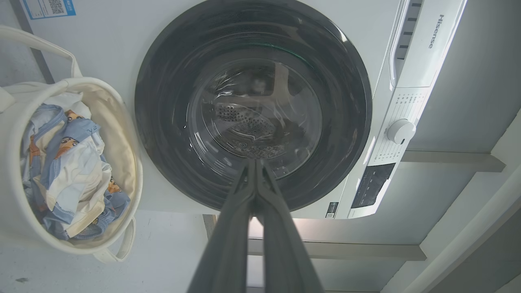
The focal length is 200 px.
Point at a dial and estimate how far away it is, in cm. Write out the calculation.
Position in the image: (401, 131)
Opposite edges: (394, 142), (408, 120)
Size in the image = √((408 - 394)² + (142 - 120)²) = 26 px
Actual size ≈ 5.6 cm
Depth = focal length × actual size / size in the image = 200 × 5.6 / 26 = 43.1 cm
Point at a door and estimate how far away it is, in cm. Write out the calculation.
Position in the image: (163, 122)
Opposite edges: (134, 105), (371, 105)
Size in the image = 371 - 134 = 237 px
Actual size ≈ 46.4 cm
Depth = focal length × actual size / size in the image = 200 × 46.4 / 237 = 39.2 cm
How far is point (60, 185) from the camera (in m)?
0.31
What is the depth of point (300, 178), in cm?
50.2
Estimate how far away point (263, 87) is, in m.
0.44
